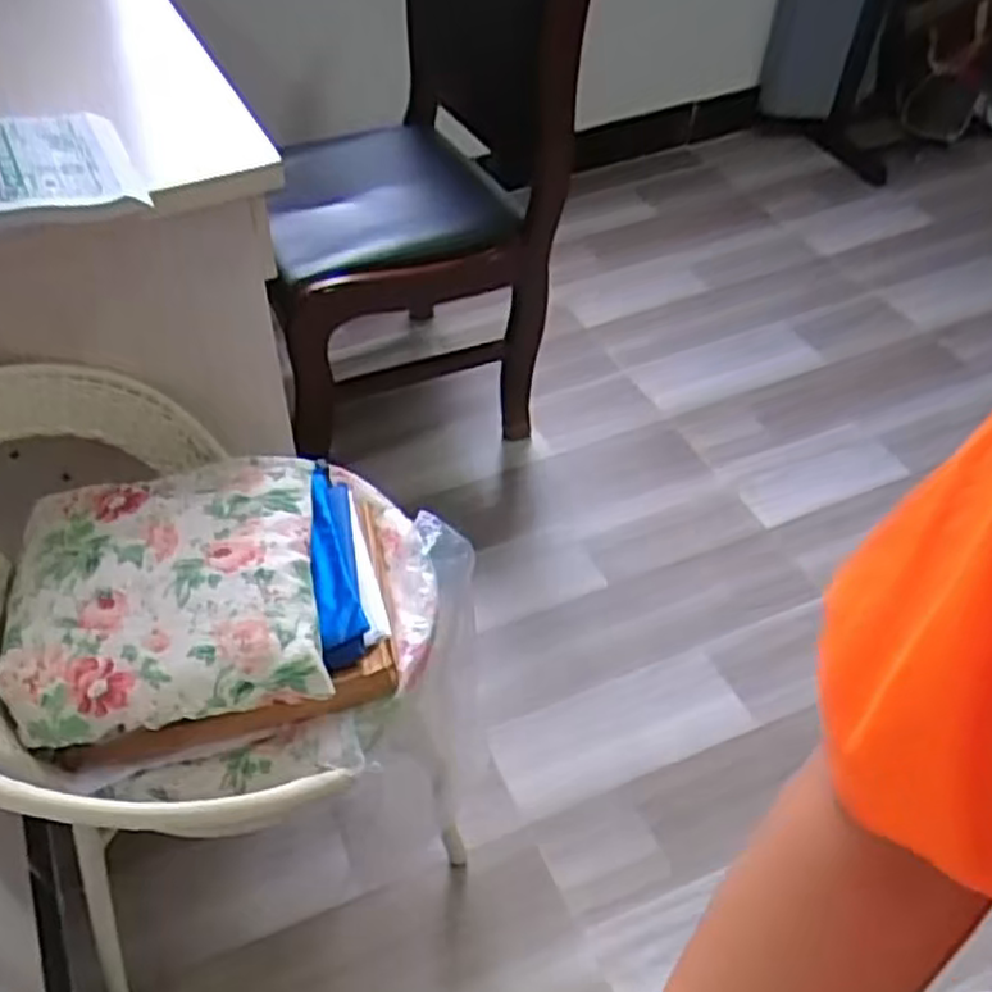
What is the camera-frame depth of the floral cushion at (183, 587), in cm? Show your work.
Opposite edges: (0, 681), (333, 683)
Real size across the line of sight ≈ 31.9 cm
Size in pixels = sqrt((333 - 0)^2 + (683 - 681)^2) = 333 px
Focal length ≈ 920 px
Distance = focal length * real size / size in pixels = 920 * 31.9 / 333 = 88.1 cm
